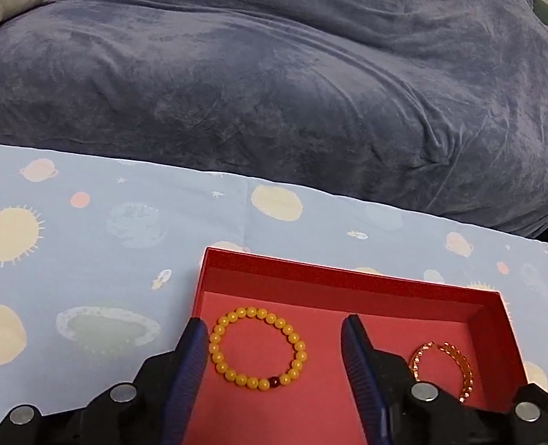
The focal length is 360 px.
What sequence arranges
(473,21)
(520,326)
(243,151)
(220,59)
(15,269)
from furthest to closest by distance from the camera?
(473,21)
(243,151)
(220,59)
(520,326)
(15,269)

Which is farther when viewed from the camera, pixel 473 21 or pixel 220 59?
pixel 473 21

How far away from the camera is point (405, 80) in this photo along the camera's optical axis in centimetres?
84.6

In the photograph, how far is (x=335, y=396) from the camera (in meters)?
0.22

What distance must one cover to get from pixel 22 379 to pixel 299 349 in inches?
7.48

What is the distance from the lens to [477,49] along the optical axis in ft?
3.09

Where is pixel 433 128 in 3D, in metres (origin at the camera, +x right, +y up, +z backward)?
(0.371, 0.222, -0.761)

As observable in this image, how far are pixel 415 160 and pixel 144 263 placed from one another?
2.328 feet

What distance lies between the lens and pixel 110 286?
24.0 cm

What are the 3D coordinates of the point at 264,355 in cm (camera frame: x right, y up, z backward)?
(-0.7, -8.9, -22.9)

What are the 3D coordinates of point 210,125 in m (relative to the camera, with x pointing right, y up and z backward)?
(-0.129, 0.198, -0.706)

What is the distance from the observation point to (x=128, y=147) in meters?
0.72

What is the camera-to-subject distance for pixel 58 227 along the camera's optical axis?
0.26m

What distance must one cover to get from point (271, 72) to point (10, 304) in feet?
2.11

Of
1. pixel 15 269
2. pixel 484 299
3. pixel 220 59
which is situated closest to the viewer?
pixel 15 269

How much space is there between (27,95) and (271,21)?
0.65 metres

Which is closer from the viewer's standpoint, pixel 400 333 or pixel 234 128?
pixel 400 333

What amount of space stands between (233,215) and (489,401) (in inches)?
10.79

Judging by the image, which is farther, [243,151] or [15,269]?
[243,151]

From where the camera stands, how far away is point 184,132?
28.02 inches

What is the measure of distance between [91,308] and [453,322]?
29.4 cm

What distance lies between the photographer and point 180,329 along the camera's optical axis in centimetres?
23.2

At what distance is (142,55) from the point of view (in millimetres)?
651
